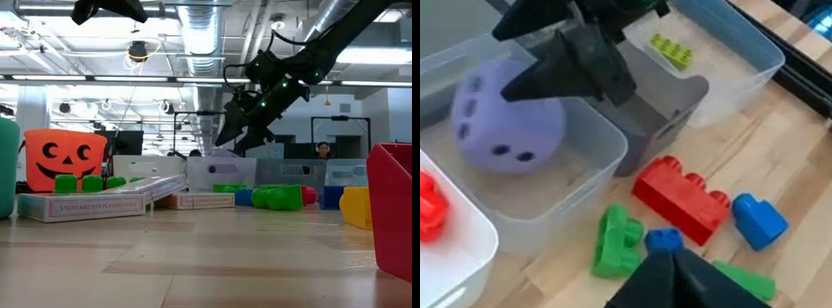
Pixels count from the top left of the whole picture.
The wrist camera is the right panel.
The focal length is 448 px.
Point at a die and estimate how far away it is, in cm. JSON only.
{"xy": [515, 124], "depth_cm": 37.2}
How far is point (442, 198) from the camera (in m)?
0.360
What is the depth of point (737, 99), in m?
0.572
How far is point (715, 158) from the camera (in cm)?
54.6
